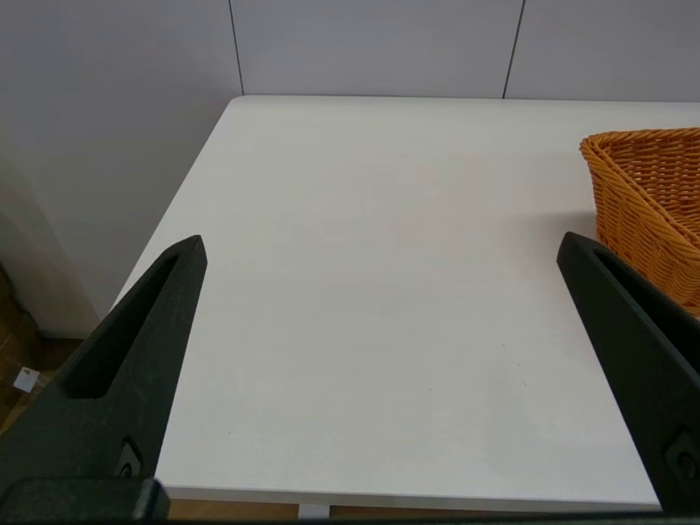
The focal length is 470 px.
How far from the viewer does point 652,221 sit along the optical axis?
0.345 meters

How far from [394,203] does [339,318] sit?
0.178 m

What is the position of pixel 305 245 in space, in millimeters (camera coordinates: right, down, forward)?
(-42, -16, 451)

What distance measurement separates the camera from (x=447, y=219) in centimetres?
48.8

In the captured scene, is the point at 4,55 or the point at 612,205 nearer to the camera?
the point at 612,205

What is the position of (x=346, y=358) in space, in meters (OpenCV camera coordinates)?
(-0.002, 0.072, 0.350)

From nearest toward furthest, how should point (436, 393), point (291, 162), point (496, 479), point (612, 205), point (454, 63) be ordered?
point (496, 479) → point (436, 393) → point (612, 205) → point (291, 162) → point (454, 63)

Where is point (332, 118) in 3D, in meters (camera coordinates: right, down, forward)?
(-0.024, -0.205, 0.673)

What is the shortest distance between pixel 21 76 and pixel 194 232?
511 mm

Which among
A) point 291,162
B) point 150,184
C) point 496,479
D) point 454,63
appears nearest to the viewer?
point 496,479

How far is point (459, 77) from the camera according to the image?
720mm

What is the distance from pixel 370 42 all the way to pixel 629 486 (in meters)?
0.629

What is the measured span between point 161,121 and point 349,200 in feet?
1.425

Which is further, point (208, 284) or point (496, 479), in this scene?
point (208, 284)

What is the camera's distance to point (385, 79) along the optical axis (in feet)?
2.371

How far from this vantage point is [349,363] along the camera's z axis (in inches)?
13.66

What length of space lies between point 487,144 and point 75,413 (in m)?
0.622

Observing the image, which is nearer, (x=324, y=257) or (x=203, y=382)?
(x=203, y=382)

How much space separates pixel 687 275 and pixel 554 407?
0.135m

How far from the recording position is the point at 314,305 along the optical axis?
39.1 centimetres

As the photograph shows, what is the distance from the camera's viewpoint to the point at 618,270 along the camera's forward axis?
103mm

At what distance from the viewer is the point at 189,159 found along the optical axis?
817mm

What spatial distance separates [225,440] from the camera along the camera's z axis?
29.9 cm
